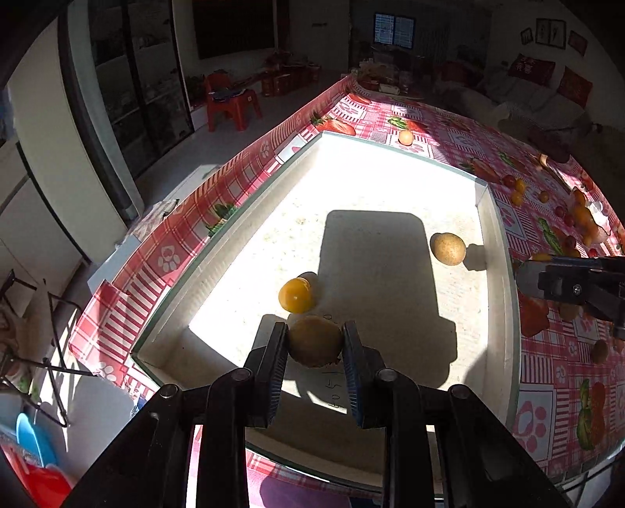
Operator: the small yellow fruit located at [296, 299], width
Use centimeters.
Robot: 2.0
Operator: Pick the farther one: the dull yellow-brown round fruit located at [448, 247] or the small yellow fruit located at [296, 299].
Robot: dull yellow-brown round fruit
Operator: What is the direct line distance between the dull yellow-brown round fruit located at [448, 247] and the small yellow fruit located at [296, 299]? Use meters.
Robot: 0.118
